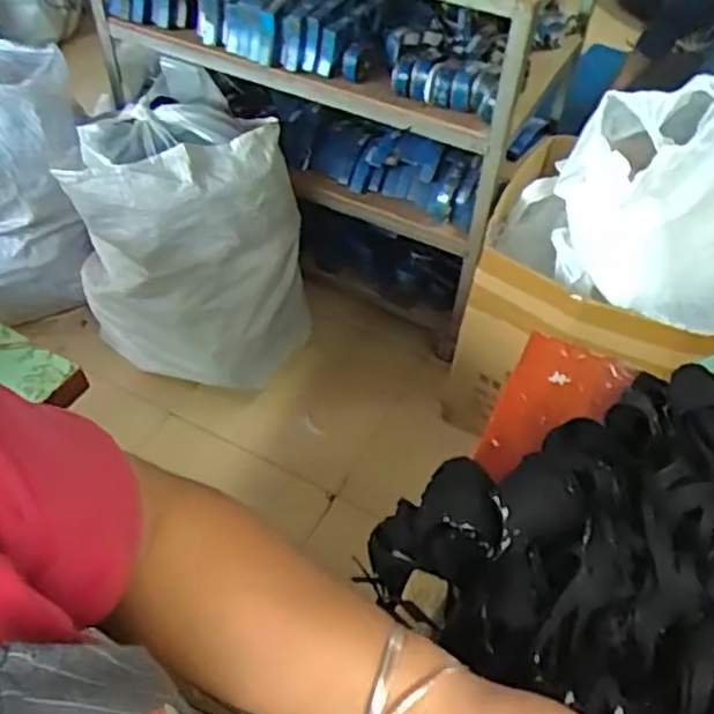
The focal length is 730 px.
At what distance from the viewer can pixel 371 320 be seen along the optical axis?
194.1 centimetres

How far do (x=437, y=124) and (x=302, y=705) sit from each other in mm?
1325

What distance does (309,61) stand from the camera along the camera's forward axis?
5.012 feet

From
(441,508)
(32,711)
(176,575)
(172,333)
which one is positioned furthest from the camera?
(172,333)

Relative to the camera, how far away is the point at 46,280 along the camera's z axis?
185.7cm

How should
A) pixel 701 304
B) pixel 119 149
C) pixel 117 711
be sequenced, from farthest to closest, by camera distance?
1. pixel 119 149
2. pixel 701 304
3. pixel 117 711

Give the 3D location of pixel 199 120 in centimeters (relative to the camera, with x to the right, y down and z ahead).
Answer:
(-35.1, -52.6, 161.4)

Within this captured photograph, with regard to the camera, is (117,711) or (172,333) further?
(172,333)

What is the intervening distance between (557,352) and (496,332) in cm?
85.1

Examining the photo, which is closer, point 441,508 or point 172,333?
point 441,508

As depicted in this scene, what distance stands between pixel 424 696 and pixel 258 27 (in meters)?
1.436

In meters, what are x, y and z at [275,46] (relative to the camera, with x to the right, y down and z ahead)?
(-0.171, -0.650, 1.521)

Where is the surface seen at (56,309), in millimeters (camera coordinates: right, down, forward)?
(-791, -126, 1907)

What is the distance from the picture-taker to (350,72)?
5.065 ft

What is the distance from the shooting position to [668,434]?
597 mm

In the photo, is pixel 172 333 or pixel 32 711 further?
pixel 172 333

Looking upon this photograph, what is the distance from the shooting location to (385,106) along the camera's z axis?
4.947ft

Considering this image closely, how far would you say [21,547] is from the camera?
0.249 m

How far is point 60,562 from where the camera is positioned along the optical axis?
0.268 m

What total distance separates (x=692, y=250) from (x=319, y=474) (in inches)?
37.50

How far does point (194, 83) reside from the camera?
1.666 meters

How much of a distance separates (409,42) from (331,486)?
40.40 inches

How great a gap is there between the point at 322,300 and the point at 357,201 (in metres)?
0.319
